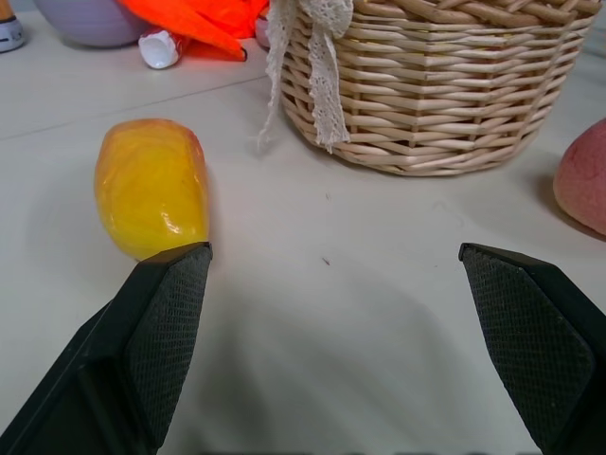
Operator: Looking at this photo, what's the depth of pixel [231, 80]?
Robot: Close to 34.8 cm.
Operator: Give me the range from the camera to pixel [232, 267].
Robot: I'd say 17.6 cm.
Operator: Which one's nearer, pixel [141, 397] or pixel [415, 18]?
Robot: It looks like pixel [141, 397] is nearer.
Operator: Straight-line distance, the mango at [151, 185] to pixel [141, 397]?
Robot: 11.0 cm or so.
